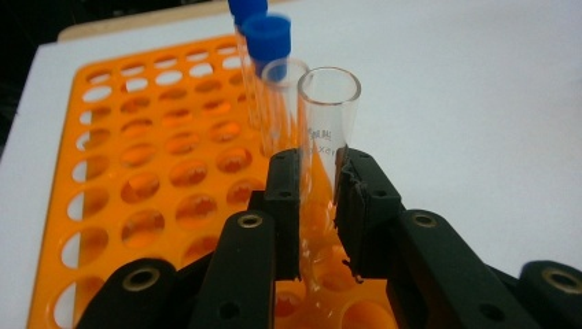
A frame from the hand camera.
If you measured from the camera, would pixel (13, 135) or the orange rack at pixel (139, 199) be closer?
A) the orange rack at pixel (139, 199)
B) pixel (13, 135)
A
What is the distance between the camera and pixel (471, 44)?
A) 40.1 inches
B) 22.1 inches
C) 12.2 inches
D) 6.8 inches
C
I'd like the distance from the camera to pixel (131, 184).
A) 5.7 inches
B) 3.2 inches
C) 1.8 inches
A
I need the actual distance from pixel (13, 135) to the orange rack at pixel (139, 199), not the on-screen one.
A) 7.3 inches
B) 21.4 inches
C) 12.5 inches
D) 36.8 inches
A
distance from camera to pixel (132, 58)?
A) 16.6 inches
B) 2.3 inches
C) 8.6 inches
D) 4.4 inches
C
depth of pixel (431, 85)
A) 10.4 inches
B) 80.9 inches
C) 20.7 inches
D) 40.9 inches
A
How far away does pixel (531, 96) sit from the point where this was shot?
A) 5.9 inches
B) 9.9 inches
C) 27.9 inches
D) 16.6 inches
B
